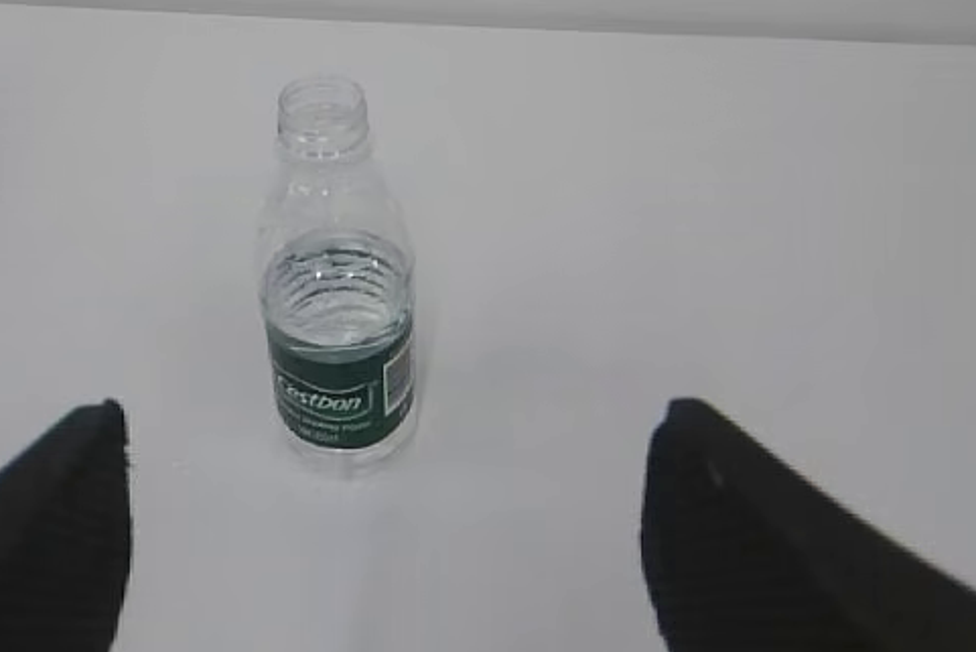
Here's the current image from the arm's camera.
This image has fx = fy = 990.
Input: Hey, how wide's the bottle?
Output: About 5.7cm.
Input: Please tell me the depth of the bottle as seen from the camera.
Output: About 35.1cm.
